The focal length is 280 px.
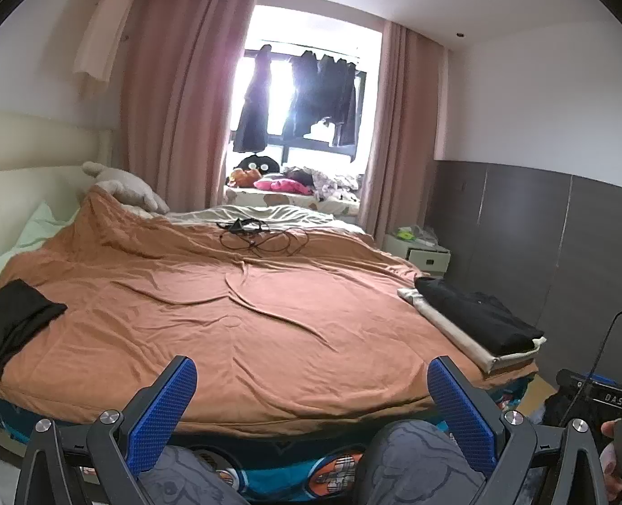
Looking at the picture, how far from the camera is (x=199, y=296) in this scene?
0.71m

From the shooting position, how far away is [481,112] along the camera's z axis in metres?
1.67

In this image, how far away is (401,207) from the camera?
2.14 metres

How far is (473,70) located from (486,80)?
211mm

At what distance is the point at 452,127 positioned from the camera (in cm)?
200.6

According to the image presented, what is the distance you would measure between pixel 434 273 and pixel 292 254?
1.25m

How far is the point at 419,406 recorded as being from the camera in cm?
43.0

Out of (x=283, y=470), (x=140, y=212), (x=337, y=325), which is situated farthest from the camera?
(x=140, y=212)

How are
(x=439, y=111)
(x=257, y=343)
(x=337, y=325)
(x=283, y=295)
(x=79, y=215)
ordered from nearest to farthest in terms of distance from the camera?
(x=257, y=343), (x=337, y=325), (x=283, y=295), (x=79, y=215), (x=439, y=111)

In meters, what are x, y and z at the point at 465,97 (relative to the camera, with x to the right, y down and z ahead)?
(1.287, -1.339, 1.818)

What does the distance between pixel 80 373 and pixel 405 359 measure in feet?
2.06

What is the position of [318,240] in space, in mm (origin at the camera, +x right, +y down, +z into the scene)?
(33, -56, 1261)

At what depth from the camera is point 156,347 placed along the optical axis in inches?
17.61

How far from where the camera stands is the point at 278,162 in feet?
9.08

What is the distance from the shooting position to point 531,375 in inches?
22.14

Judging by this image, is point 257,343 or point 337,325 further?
point 337,325

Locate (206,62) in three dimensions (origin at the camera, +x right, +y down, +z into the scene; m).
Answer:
(-0.715, -1.350, 1.521)

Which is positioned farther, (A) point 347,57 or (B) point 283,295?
(A) point 347,57

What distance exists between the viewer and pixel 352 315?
70.7 centimetres

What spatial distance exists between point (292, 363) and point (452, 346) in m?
0.39

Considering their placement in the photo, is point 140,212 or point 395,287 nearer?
point 395,287

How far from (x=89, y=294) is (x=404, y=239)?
75.81 inches

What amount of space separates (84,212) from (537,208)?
2.36 meters
